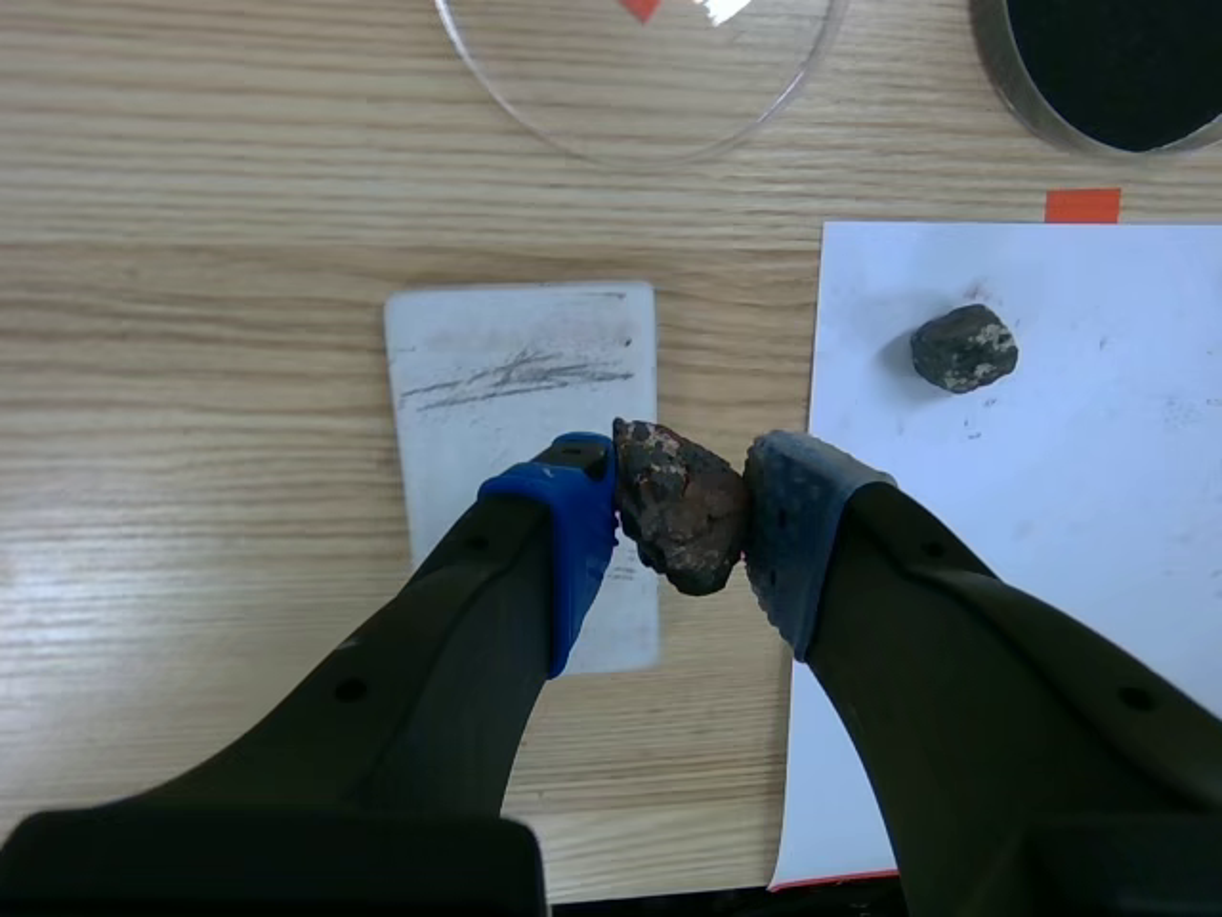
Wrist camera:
Input: Does the brown lumpy mineral have a width larger than 1 cm? Reply YES or NO.
Output: YES.
Input: At what distance from the camera does the brown lumpy mineral appear (cm)?
Output: 13.0 cm.
Input: Estimate depth: the white streak plate. I need it in cm.
Output: 17.6 cm.
Input: In the actual world, the brown lumpy mineral near (682,522) is how far from the white streak plate near (520,409) (cm)?
Output: 6.2 cm.
